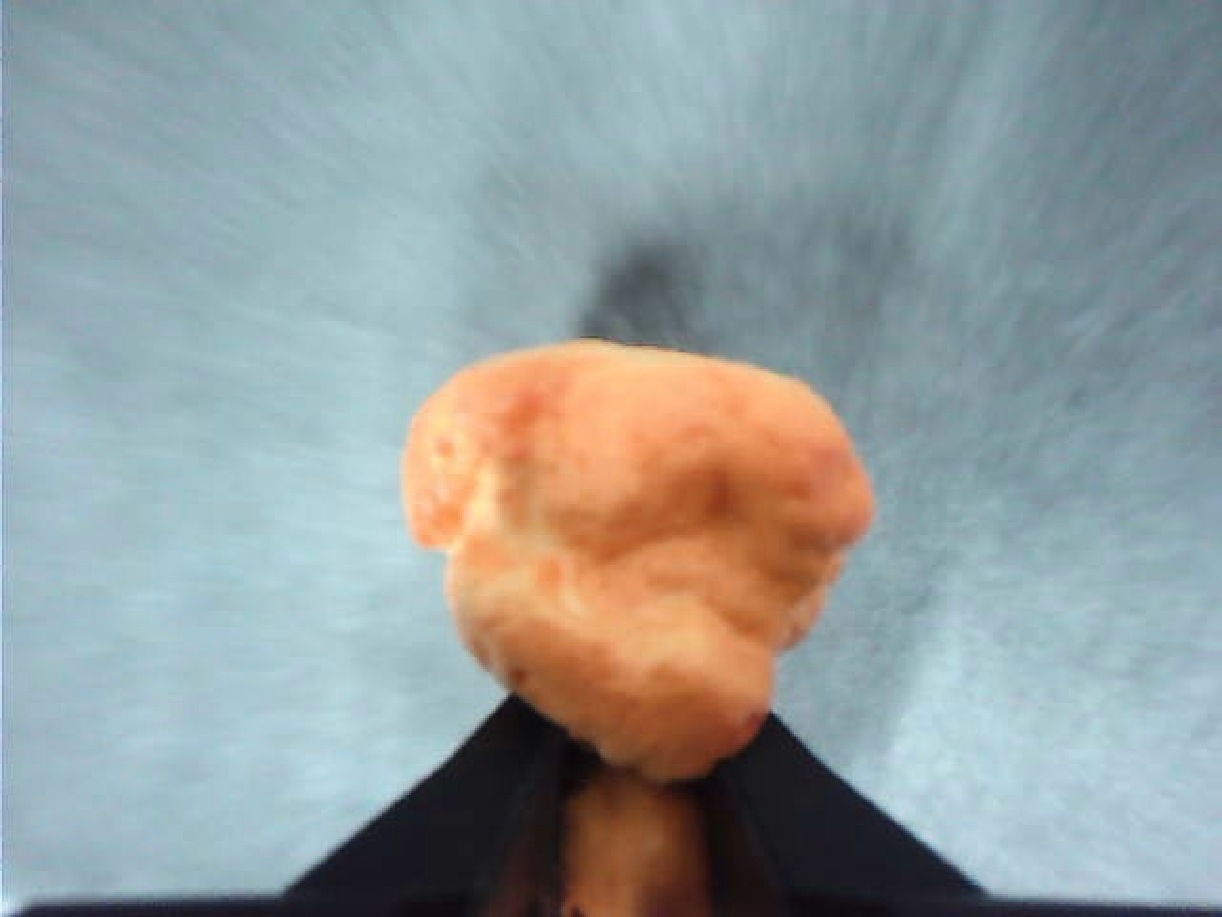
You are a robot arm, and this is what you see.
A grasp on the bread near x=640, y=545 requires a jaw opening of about 0.051m.
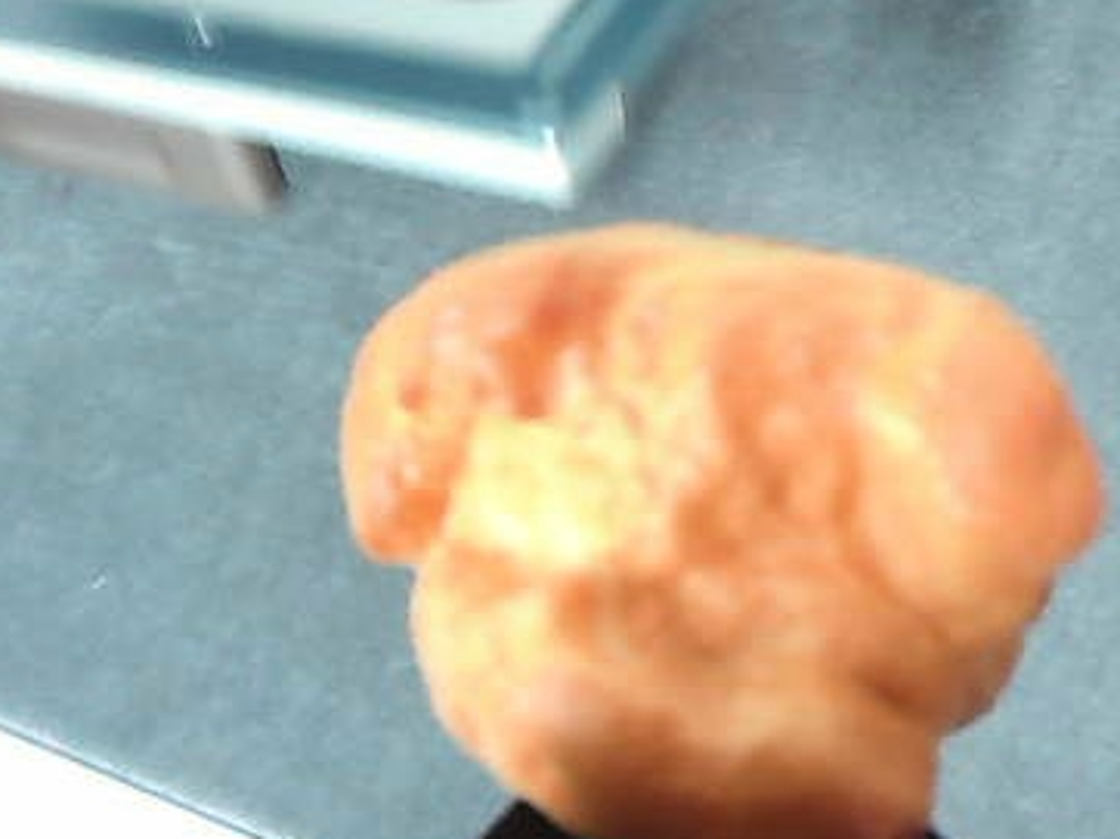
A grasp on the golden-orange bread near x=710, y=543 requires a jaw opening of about 0.051m.
